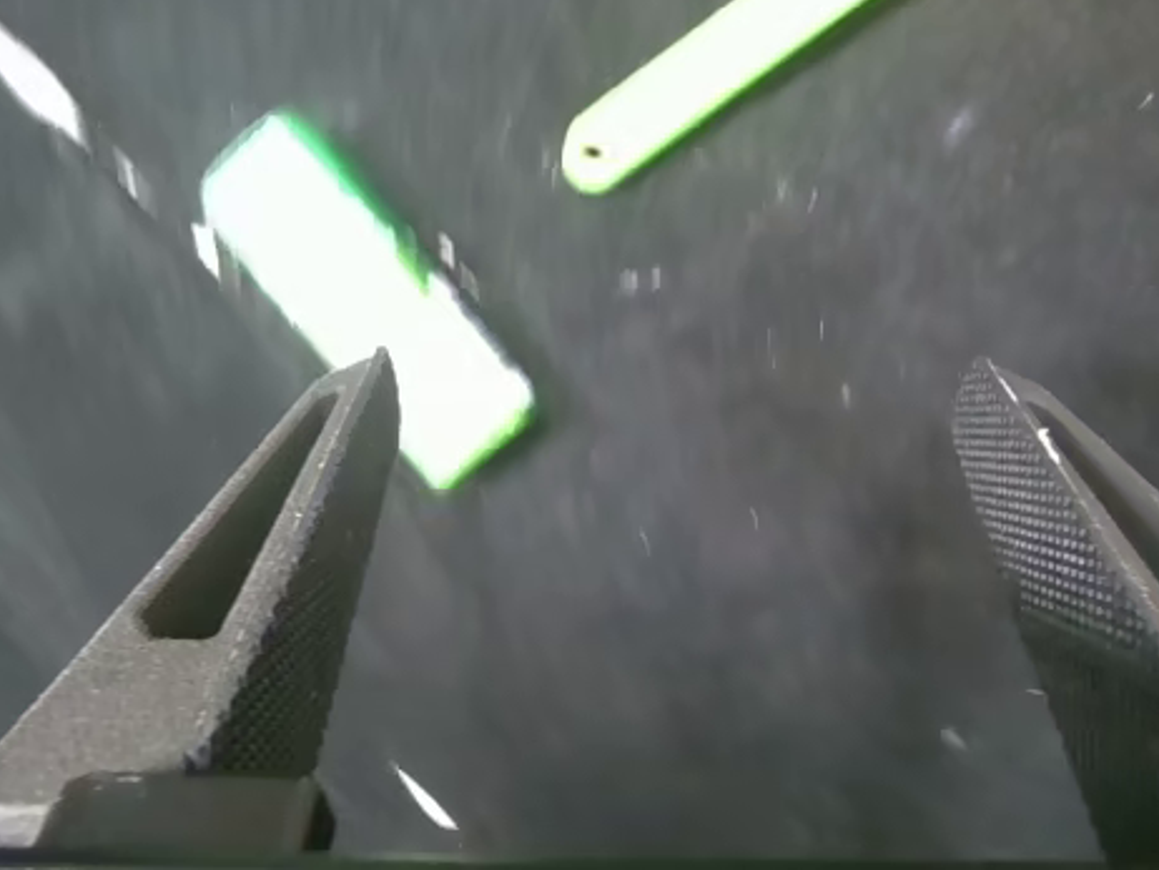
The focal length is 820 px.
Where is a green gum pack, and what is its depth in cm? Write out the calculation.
Position in the image: (372, 294)
Edge pixels: (309, 343), (420, 249)
Size in the image = sqrt((420 - 309)^2 + (343 - 249)^2) = 145 px
True size: about 3.2 cm
Distance from the camera = focal length * true size / size in the image = 820 * 3.2 / 145 = 18.1 cm
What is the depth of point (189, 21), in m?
0.18
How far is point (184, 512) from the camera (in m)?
0.21
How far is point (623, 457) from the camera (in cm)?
19.0
